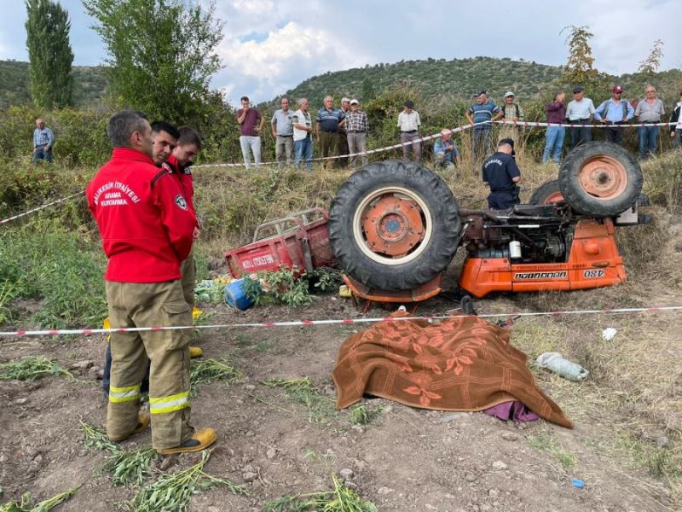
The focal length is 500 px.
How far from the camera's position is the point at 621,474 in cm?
265

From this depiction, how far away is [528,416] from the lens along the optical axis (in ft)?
10.2

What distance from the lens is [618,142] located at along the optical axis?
9.62 meters

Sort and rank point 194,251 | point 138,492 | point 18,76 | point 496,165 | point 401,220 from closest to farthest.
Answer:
point 138,492, point 401,220, point 496,165, point 194,251, point 18,76

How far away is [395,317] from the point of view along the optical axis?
4.30 meters

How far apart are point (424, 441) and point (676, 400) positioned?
184cm

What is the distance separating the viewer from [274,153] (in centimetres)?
1152

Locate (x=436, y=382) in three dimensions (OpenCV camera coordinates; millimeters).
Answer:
(639, 843, 3350)

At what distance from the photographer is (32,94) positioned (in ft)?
92.6

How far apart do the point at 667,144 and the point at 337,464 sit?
10.0 m

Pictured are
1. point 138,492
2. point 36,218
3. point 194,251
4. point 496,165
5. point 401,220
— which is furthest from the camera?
point 36,218

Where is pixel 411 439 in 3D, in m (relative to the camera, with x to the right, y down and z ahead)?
(0.40, 1.05, 2.88)

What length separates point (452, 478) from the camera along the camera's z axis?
2545 millimetres

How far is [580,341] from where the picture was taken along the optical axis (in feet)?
14.0

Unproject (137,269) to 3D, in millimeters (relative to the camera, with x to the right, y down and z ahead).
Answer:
(-1050, 68, 2598)

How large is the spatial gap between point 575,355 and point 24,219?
9139mm

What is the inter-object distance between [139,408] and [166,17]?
11.5 m

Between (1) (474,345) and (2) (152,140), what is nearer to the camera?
(2) (152,140)

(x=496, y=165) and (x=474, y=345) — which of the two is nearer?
(x=474, y=345)

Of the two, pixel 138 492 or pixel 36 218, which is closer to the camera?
pixel 138 492

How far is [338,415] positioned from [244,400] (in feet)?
2.19

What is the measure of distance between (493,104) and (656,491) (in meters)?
8.22

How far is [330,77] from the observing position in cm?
5084
